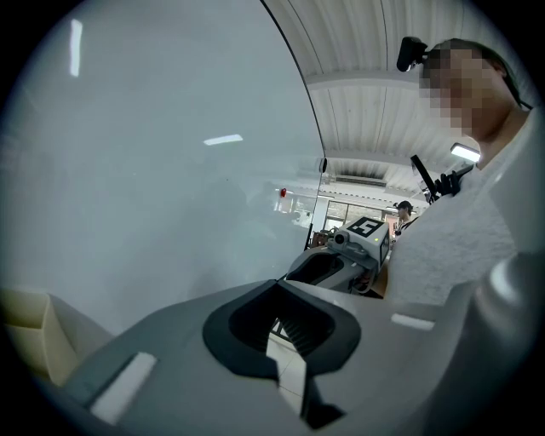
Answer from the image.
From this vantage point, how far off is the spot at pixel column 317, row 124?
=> 66.9 cm.
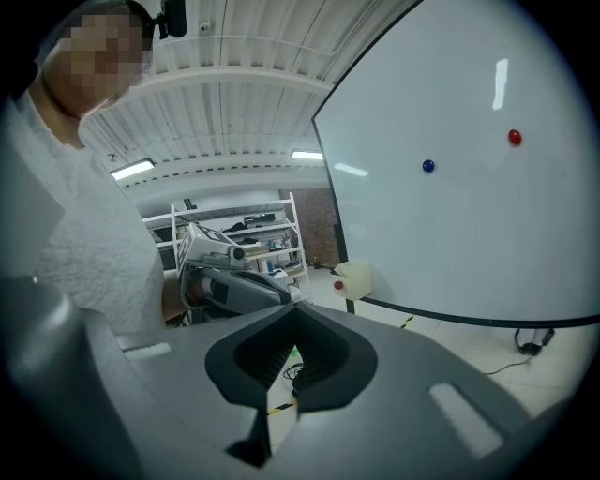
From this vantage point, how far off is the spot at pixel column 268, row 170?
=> 284.5 cm.
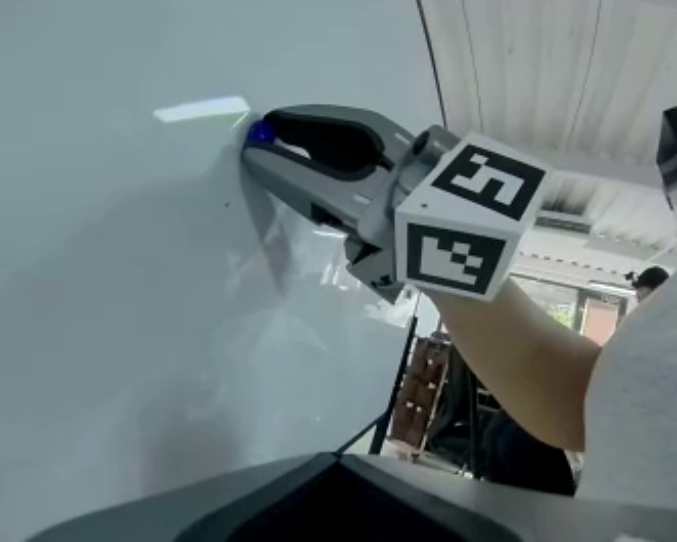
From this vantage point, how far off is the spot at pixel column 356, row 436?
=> 64.0 cm.
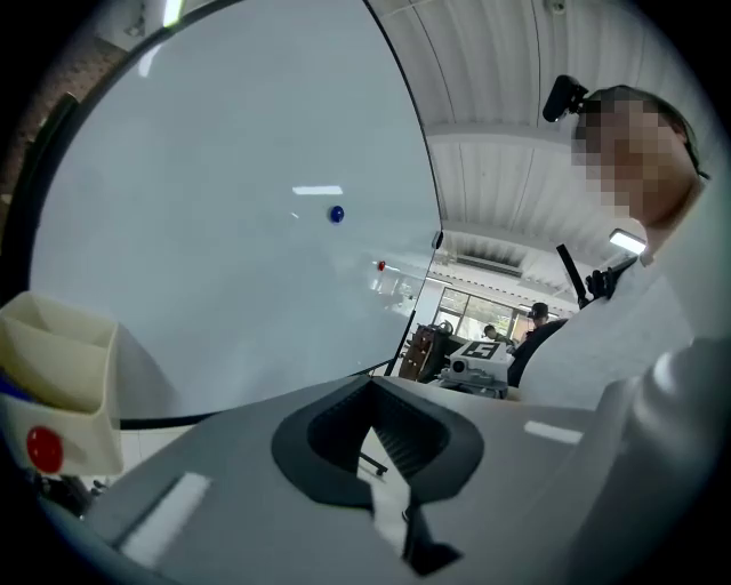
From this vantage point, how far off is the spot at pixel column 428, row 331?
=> 229.1 cm.
